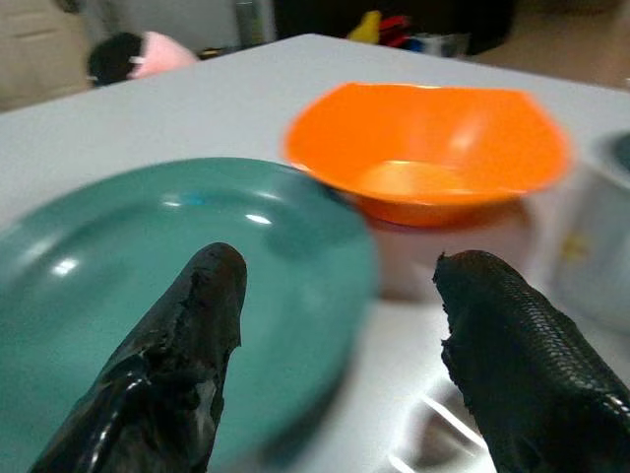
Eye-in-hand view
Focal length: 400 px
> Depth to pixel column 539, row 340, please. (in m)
approx. 0.064 m
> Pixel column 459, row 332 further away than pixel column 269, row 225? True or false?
false
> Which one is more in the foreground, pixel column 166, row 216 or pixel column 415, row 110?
pixel column 166, row 216
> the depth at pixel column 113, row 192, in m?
approx. 0.265 m
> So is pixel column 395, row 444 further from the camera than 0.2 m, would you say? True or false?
false
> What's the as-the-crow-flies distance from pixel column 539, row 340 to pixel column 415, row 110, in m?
approx. 0.282 m
